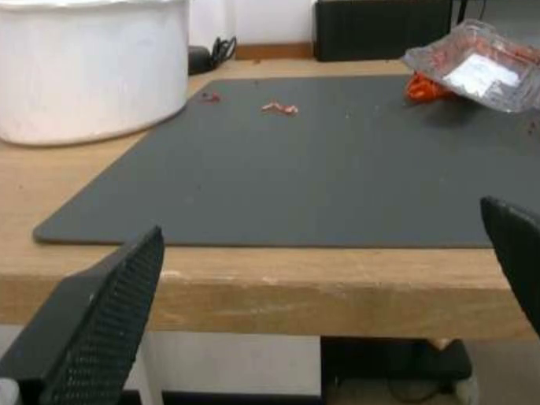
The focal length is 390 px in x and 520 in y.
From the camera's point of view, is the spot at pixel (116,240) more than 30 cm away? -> Nope.
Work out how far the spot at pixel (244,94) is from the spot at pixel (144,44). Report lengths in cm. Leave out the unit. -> 16.2
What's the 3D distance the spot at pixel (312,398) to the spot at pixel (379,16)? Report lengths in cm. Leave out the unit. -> 78.4
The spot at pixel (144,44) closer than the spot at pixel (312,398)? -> Yep.
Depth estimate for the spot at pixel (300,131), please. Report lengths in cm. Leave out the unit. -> 34.4
